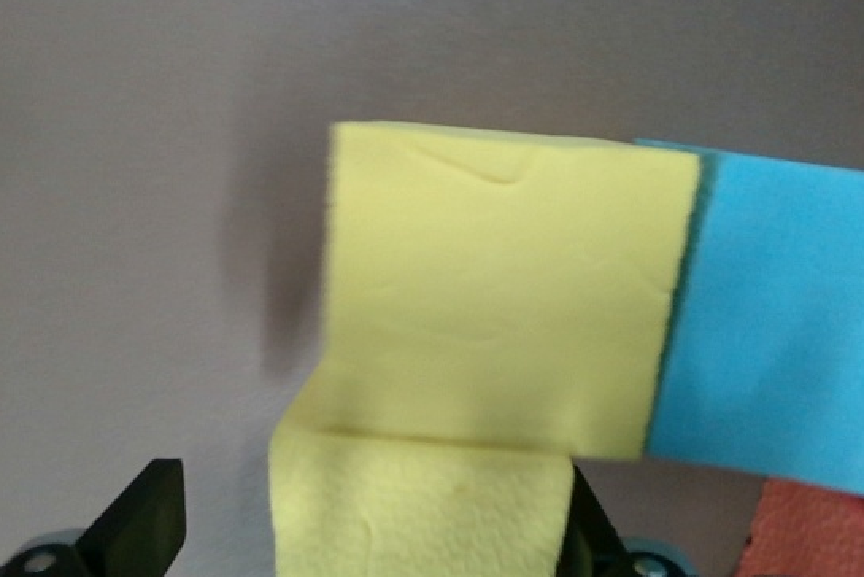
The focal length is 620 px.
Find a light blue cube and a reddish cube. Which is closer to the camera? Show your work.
Light blue cube: at (788, 329), depth ≈ 11.2 cm
Reddish cube: at (829, 552), depth ≈ 14.9 cm
Compare the depths: 11.2 < 14.9
Closer: light blue cube
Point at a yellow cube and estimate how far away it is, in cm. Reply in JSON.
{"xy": [416, 542], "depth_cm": 12.1}
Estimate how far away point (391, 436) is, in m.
0.12
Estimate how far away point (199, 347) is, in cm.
18.5
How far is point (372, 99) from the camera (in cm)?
16.3
